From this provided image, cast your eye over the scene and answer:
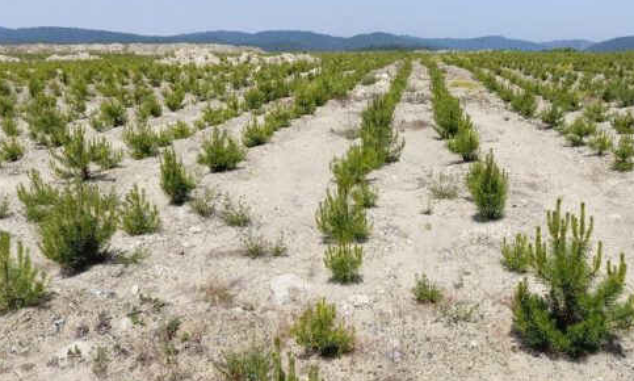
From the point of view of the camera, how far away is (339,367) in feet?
15.1

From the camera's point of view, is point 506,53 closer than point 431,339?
No

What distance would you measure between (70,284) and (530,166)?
29.9ft

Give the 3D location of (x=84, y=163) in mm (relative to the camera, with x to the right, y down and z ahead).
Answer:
(-4549, -538, 10255)

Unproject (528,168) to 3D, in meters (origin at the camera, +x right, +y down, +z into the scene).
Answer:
(4.73, -0.49, 10.47)

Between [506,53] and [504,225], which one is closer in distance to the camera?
[504,225]

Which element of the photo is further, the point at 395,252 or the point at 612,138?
the point at 612,138

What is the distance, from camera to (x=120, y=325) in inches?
212

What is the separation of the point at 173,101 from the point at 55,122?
5.74 metres

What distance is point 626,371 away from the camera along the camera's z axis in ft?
13.8

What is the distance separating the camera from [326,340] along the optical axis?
4.70m

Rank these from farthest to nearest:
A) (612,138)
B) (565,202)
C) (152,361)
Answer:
1. (612,138)
2. (565,202)
3. (152,361)

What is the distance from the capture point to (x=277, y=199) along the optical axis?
29.8ft

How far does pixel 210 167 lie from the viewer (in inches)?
424

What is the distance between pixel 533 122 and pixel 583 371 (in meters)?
12.7

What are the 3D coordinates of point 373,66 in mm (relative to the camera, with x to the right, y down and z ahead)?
(4143, -9001, 35120)

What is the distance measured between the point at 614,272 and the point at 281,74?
25859 millimetres

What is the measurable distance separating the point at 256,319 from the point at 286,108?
1173 cm

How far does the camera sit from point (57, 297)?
5.96m

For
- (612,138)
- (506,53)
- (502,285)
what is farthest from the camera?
(506,53)

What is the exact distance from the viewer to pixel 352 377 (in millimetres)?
4455

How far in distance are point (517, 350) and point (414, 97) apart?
16.8 meters

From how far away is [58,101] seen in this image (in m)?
20.2
